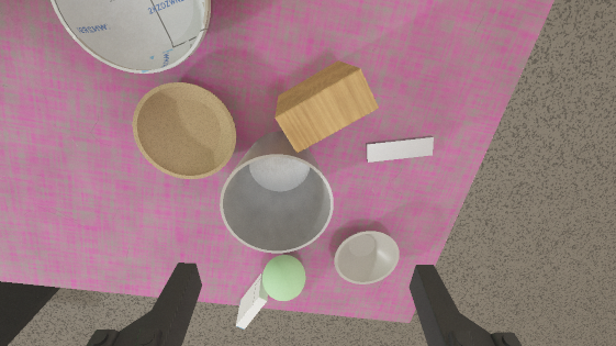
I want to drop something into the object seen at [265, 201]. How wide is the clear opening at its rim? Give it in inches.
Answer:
3.7
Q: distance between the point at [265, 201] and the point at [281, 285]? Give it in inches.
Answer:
4.2
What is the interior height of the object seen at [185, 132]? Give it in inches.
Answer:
0.8
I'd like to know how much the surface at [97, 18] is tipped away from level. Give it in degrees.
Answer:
49
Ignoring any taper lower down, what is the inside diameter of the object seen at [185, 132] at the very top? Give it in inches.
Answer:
3.8
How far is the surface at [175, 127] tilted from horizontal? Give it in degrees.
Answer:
0
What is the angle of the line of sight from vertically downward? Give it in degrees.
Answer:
24
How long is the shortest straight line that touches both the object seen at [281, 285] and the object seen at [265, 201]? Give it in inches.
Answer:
3.2
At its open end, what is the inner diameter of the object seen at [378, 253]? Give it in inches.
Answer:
3.0
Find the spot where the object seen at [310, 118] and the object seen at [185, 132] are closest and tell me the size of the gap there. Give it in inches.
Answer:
2.0
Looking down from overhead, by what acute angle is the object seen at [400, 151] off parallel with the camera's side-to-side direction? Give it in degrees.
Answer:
5
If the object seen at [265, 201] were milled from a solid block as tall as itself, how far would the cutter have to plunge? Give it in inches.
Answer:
3.9
